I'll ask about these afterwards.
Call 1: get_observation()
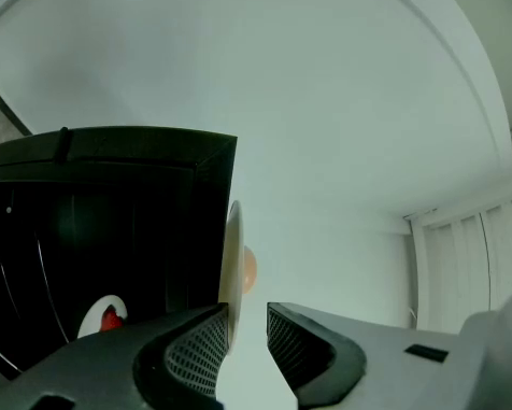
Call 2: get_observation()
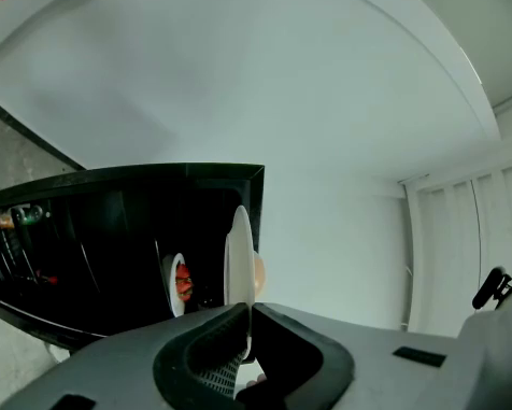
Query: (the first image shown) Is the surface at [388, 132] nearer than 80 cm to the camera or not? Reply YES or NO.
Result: YES
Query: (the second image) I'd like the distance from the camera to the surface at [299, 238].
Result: roughly 106.1 cm
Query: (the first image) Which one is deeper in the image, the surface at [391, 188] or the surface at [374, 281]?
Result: the surface at [374, 281]
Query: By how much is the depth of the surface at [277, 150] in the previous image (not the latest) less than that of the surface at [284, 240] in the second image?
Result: 39.8 cm
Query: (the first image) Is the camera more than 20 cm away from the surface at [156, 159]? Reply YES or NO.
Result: NO
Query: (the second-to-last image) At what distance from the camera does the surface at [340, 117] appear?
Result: roughly 47.5 cm
